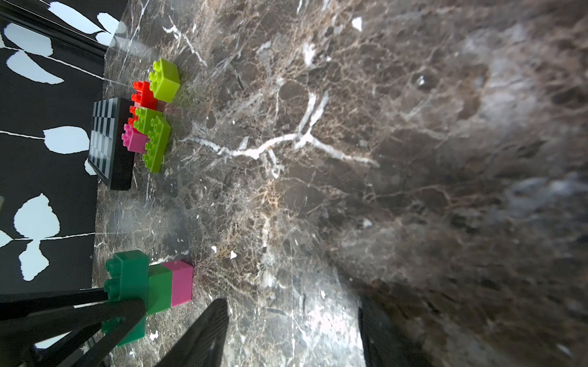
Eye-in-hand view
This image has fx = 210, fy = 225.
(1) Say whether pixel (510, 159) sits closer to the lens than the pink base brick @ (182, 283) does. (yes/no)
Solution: Yes.
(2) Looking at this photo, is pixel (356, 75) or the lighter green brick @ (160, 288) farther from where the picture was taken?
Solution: The lighter green brick @ (160, 288).
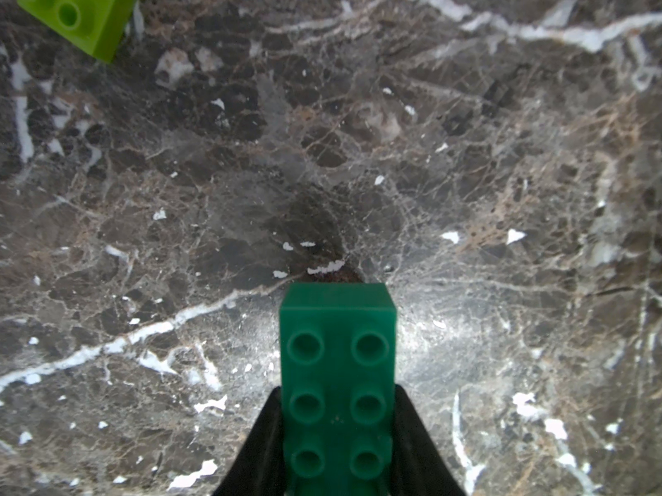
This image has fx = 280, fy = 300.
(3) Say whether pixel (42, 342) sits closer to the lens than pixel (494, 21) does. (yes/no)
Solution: No.
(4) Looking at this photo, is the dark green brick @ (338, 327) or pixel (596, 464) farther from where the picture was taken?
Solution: Pixel (596, 464).
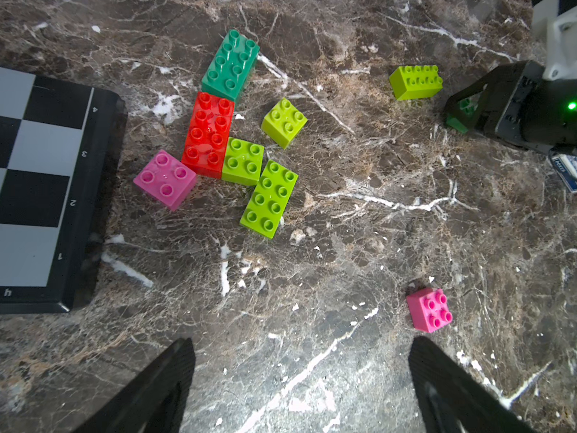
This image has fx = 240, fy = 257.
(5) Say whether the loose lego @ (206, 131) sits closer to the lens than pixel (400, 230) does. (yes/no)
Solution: Yes.
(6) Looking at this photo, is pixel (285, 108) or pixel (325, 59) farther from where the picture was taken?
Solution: Pixel (325, 59).
